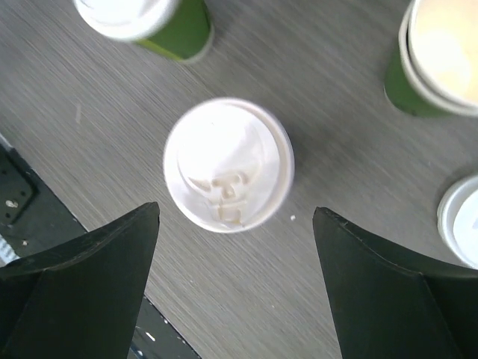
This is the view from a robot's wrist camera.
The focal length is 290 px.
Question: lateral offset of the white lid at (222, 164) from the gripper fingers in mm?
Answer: Left: 8 millimetres.

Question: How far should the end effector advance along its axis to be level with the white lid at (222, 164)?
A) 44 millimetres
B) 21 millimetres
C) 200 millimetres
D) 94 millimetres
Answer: A)

